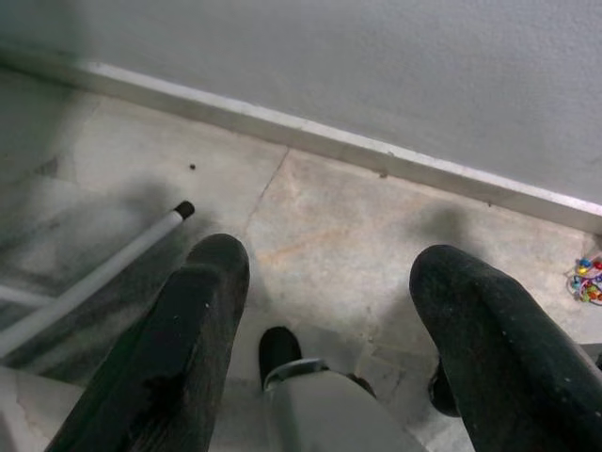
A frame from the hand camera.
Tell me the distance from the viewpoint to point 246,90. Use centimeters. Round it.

Its depth is about 58 centimeters.

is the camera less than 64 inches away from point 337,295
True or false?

True.

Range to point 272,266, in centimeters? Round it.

Maybe 67 centimeters.

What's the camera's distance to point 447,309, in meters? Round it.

About 0.09 meters from the camera.

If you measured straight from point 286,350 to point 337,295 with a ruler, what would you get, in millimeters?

Somewhere around 125 millimeters.

